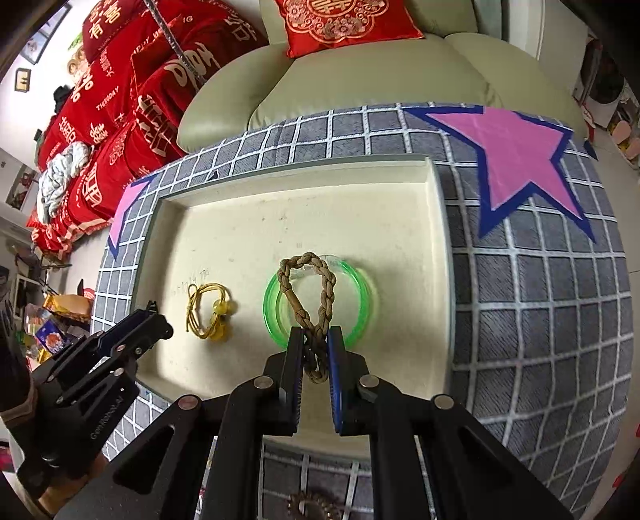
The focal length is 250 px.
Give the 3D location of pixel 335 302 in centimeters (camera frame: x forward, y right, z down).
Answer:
(17.9, 1.6, 2.1)

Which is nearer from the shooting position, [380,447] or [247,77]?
[380,447]

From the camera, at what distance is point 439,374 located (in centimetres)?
13.2

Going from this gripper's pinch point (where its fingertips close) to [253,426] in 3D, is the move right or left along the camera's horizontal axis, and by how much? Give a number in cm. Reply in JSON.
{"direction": "left", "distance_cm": 1.7}

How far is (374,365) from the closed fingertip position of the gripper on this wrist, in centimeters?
5.8

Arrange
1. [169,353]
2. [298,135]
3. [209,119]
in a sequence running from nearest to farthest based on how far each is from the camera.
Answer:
[169,353], [298,135], [209,119]

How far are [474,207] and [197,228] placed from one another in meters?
0.274

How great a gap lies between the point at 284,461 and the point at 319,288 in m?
0.147

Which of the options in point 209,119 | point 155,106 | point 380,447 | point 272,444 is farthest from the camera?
point 155,106

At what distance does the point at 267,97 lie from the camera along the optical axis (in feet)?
1.515

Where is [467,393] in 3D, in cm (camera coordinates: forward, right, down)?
(13.4, 10.9, 8.5)

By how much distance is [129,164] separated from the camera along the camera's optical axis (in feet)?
2.432

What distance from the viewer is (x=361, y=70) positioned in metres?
0.396

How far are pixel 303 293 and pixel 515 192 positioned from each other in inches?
8.30

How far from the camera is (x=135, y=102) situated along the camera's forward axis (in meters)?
0.479

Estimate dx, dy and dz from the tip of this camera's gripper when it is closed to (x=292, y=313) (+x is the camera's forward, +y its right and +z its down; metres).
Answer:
(0.056, -0.017, -0.006)

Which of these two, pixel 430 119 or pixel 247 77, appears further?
pixel 247 77

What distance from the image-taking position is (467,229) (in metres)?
0.163

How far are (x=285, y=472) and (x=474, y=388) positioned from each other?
0.531 feet

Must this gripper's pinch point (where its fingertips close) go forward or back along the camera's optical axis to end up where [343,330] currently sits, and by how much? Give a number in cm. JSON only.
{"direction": "forward", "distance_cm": 4.3}

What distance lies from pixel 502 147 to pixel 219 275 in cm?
30.9

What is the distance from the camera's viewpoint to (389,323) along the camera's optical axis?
164mm

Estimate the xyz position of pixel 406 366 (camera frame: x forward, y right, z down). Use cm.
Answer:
(15.2, 6.4, 6.4)

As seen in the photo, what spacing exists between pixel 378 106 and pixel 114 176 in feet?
3.836

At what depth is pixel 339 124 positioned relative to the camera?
23.0 cm

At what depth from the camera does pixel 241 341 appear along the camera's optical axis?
19.4 cm

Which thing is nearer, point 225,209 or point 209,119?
point 225,209
